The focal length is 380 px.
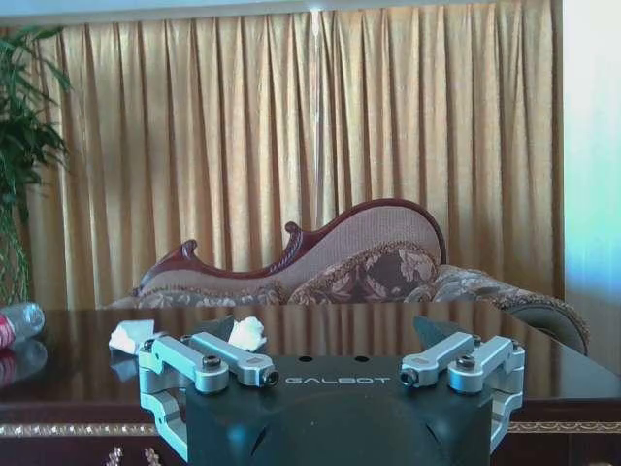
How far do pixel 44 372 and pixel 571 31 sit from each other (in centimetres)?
265.9

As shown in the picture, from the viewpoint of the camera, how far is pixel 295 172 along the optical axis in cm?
251.9

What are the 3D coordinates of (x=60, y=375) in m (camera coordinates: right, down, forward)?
(-0.341, 0.195, 0.522)

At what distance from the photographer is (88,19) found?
97.62 inches

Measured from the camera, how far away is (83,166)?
8.497ft

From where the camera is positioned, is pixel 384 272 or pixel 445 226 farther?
pixel 445 226

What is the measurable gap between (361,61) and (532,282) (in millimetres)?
1880

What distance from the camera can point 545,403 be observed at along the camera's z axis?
1.357 feet

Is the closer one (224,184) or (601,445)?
(601,445)

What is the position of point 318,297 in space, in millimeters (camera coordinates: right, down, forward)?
(57, 287, 1748)

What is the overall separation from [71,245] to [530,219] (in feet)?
10.324

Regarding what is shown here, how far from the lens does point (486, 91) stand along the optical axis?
2.522 m

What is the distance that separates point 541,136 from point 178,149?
2.442 meters

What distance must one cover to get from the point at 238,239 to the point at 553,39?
246.7 cm

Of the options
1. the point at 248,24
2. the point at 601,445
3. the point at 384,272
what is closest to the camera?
the point at 601,445

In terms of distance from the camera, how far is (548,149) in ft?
8.168

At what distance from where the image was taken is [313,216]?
2.567 metres

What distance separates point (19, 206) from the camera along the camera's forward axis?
2102 millimetres

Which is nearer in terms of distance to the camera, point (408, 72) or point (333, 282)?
point (333, 282)

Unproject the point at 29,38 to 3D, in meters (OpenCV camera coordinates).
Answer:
(-1.554, -1.106, 2.115)

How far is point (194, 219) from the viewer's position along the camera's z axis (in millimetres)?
2590

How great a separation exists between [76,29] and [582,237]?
11.045 feet

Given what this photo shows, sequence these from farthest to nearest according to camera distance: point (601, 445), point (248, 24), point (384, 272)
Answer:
1. point (248, 24)
2. point (384, 272)
3. point (601, 445)
